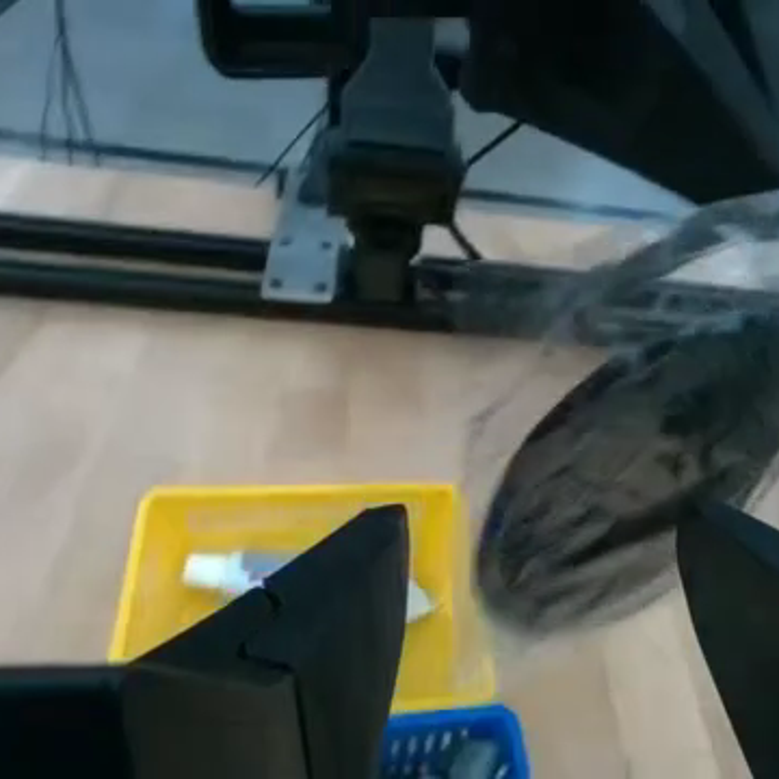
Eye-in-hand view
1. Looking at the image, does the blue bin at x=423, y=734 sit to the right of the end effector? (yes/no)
No.
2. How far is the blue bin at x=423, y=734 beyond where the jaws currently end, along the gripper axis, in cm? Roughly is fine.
Roughly 12 cm.
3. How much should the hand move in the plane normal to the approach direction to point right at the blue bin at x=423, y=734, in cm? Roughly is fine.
3 cm left, 16 cm down.
